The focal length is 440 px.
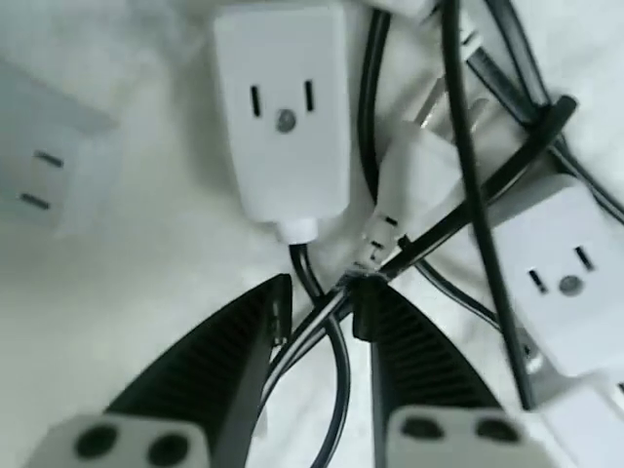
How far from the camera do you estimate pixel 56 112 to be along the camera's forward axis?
0.116m

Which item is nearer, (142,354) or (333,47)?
(333,47)

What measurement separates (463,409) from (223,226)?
3.17 inches

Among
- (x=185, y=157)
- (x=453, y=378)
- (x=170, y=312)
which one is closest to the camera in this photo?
(x=453, y=378)

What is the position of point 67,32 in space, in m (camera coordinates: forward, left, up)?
(0.109, 0.063, 0.050)

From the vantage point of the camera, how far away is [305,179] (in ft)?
0.340

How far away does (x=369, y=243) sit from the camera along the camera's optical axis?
0.122 m

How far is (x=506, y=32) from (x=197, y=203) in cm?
9.2

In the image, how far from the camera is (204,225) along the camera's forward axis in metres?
0.129

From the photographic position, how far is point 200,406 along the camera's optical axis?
0.274 feet

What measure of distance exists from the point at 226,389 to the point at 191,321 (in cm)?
5.9

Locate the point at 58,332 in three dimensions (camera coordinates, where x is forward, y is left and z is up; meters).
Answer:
(0.144, 0.086, -0.032)

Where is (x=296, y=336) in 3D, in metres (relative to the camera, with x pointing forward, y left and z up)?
(0.130, 0.007, -0.030)

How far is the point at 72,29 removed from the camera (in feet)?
0.356

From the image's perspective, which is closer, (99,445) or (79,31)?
(99,445)

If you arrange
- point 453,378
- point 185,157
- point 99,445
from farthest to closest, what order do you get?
point 185,157
point 453,378
point 99,445

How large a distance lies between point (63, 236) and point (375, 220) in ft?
0.301

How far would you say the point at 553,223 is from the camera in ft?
0.354

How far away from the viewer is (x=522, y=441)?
7.2cm

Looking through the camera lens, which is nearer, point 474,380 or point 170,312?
point 474,380

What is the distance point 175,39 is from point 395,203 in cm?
6.9

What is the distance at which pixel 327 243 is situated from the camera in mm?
132

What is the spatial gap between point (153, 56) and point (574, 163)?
0.371 feet
